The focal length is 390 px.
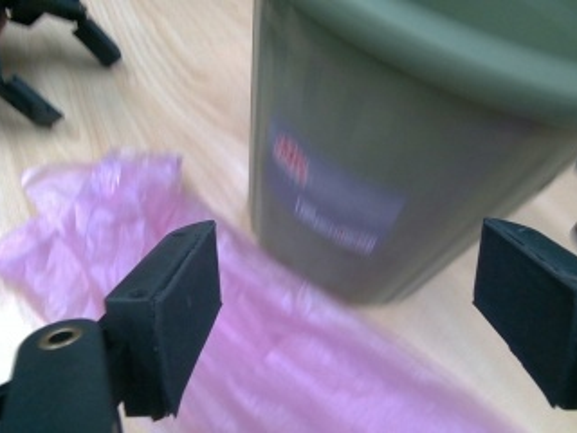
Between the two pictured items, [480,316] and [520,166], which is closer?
[520,166]

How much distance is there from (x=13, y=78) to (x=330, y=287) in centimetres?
26.9

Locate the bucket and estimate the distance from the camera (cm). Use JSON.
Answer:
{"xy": [439, 136], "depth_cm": 14.3}

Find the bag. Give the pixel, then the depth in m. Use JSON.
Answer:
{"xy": [296, 352], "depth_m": 0.246}

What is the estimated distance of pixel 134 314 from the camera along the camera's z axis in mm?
66

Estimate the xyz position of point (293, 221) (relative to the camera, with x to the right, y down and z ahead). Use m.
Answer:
(0.003, 0.003, 0.232)

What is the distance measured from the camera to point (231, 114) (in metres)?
0.37

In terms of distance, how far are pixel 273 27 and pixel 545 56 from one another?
0.19 meters

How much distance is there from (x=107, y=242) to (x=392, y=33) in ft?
0.74

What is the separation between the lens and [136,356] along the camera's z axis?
68 millimetres

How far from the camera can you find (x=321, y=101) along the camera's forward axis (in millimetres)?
160

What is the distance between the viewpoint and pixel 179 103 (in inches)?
14.52

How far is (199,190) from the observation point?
0.31 metres

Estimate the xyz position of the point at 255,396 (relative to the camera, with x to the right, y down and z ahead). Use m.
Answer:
(-0.019, 0.103, 0.227)

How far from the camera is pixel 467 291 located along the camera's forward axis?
299mm

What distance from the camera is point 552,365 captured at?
0.07 m

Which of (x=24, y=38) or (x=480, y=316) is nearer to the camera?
(x=480, y=316)

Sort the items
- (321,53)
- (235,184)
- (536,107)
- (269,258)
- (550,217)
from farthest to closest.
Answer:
(550,217) → (235,184) → (269,258) → (321,53) → (536,107)

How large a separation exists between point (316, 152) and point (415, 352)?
161 mm
